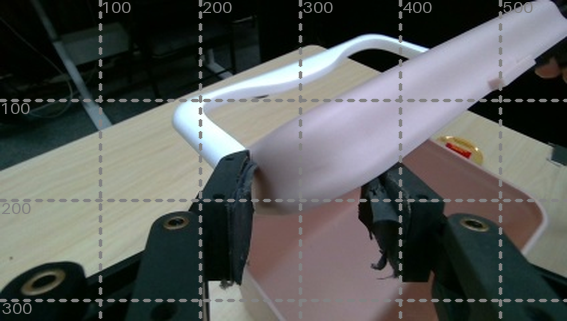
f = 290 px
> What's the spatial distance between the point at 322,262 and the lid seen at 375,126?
Looks like 266 mm.
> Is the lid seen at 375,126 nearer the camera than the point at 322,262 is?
Yes
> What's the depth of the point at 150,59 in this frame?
Around 1205 mm.
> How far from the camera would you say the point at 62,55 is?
Depth: 1325 mm.
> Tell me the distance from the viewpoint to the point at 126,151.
It's roughly 451 mm from the lens.
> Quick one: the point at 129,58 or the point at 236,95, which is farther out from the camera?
The point at 129,58 is the farther one.
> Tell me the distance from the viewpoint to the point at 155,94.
Depth: 1310 mm.
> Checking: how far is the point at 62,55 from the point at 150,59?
484 mm or so.
